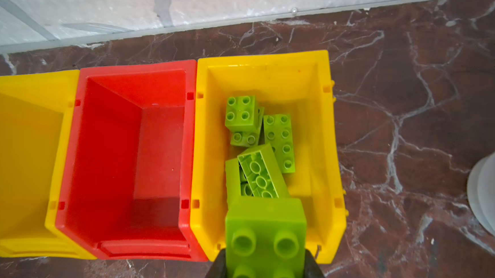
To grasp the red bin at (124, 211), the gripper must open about 12 centimeters.
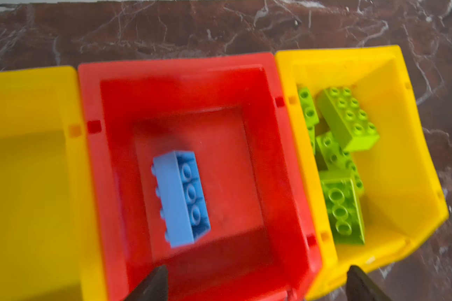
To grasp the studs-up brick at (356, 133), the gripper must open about 3 centimeters.
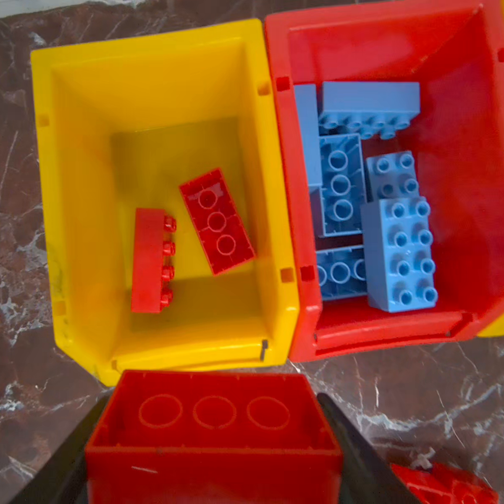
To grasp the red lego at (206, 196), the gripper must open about 3 centimeters.
